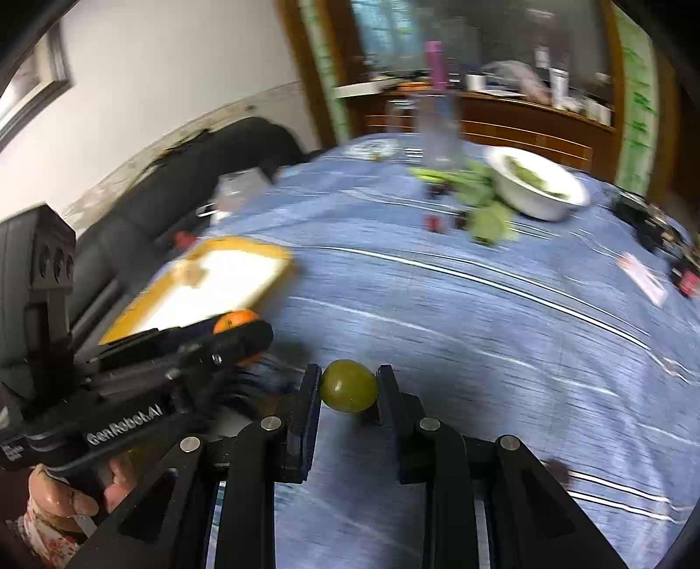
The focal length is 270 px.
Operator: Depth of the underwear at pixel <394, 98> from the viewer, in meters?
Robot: This photo doesn't show any underwear.
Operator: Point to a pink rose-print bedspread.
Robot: I'd need a view that shows the pink rose-print bedspread, and this one doesn't.
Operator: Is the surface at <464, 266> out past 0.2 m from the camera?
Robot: Yes
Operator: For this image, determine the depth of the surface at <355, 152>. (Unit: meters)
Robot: Close to 0.529 m.
